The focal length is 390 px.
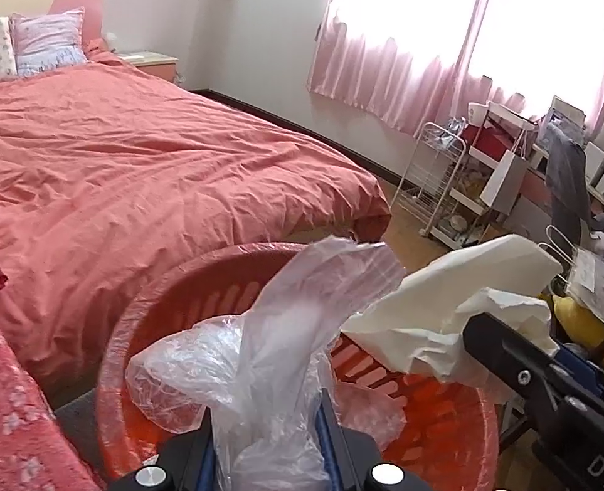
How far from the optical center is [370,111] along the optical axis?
7.695ft

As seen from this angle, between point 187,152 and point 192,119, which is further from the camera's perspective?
point 192,119

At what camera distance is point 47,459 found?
0.135 m

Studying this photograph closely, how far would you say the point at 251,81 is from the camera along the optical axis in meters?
2.813

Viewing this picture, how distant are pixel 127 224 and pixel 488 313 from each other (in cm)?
66.0

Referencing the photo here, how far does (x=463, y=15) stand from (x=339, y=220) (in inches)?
65.42

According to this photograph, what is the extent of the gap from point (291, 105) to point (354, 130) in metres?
0.528

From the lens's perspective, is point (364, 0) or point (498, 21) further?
point (364, 0)

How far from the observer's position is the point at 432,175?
2.221m

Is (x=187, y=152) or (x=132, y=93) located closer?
(x=187, y=152)

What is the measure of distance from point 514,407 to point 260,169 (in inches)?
40.05

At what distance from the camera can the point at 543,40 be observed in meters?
1.589

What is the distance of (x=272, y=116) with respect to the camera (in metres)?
2.827

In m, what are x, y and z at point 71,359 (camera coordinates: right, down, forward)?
(-0.354, 0.164, 0.499)

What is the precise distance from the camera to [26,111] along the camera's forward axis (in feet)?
3.775

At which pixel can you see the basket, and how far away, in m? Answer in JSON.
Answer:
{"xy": [189, 297], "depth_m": 0.288}

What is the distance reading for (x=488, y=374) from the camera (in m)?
0.149

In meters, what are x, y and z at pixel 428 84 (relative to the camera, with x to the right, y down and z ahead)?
(0.737, -0.957, 2.044)
